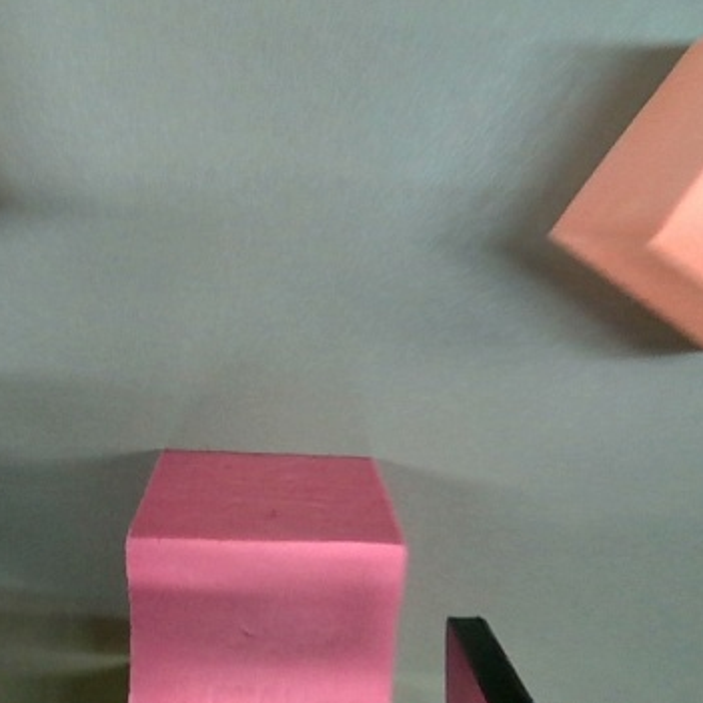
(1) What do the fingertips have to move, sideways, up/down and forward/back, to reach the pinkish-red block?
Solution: Right by 0.010 m; up by 0.005 m; forward by 0.002 m
